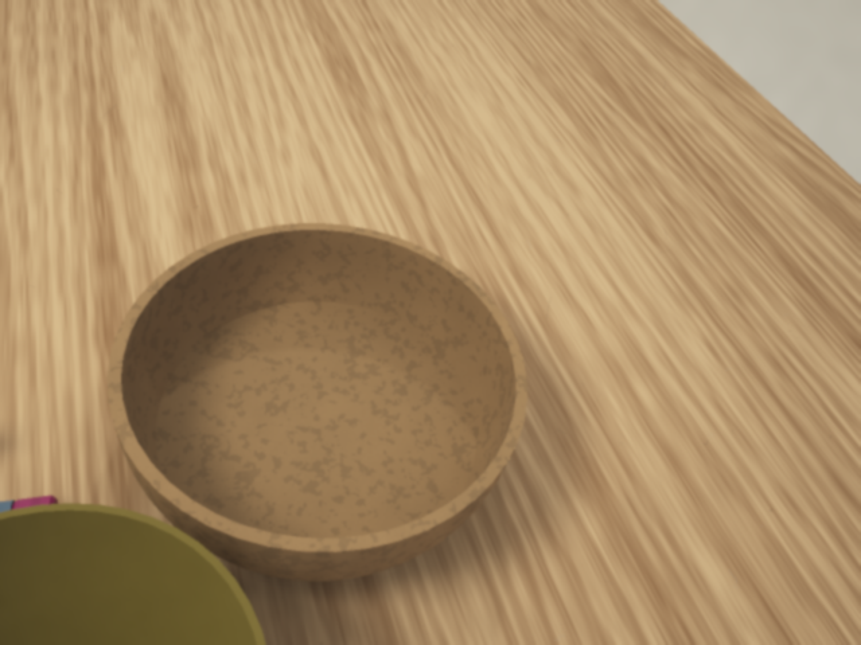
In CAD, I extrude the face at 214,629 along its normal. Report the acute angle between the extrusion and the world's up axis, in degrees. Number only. 62
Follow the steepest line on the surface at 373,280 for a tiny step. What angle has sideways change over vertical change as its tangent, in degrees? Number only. 13
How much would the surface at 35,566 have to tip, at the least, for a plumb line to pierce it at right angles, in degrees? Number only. 61
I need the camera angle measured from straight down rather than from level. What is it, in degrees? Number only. 43
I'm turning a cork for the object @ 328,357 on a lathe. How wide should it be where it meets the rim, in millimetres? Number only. 123
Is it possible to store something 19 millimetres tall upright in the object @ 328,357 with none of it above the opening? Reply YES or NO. YES
